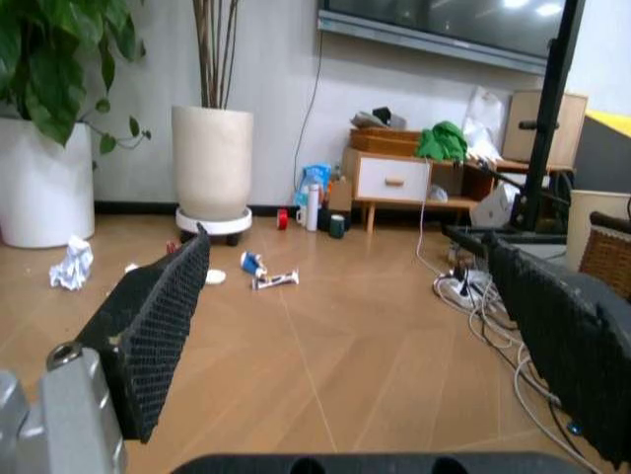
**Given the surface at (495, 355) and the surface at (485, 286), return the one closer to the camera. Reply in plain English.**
The surface at (495, 355) is the nearer one.

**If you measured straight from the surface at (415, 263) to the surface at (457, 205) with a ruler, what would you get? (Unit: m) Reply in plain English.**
Roughly 0.64 m in a straight line.

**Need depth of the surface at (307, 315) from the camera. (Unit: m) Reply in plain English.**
1.11 m.

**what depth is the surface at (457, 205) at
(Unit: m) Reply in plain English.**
That's 2.05 m.

